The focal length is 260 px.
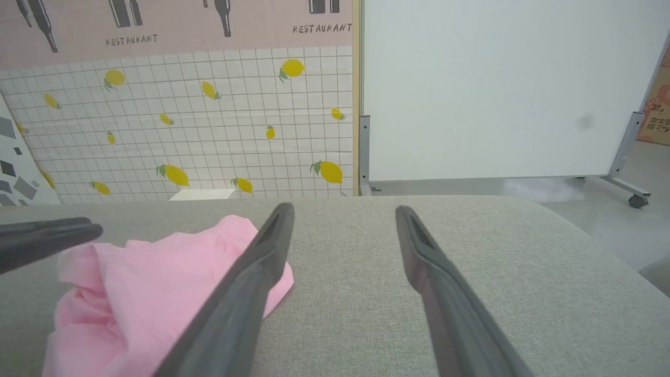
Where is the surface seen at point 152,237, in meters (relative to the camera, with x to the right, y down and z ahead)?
(-0.249, 0.068, 0.349)

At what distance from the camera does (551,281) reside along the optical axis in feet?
0.863

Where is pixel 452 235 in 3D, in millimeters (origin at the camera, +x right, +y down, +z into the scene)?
(153, 62, 334)

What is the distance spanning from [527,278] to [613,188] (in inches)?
53.30

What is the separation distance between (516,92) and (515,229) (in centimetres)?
84.8

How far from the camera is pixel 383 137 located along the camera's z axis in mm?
1040

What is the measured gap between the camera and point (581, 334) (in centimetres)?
20.8

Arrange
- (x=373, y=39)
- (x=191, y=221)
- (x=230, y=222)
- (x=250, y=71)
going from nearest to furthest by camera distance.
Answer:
1. (x=230, y=222)
2. (x=191, y=221)
3. (x=250, y=71)
4. (x=373, y=39)

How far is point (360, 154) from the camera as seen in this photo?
1038 mm

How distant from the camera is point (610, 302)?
23.5cm

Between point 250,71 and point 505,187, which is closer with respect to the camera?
point 250,71

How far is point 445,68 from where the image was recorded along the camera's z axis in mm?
920

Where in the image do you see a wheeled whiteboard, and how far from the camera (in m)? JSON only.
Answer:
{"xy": [497, 89], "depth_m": 0.945}

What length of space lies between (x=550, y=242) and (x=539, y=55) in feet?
2.962

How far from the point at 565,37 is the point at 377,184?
0.848 m

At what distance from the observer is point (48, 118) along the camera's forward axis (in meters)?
0.885

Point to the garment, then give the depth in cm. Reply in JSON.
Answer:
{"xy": [151, 283], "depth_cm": 18.8}

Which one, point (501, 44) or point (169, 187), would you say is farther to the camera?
point (169, 187)

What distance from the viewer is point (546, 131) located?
1.008 m
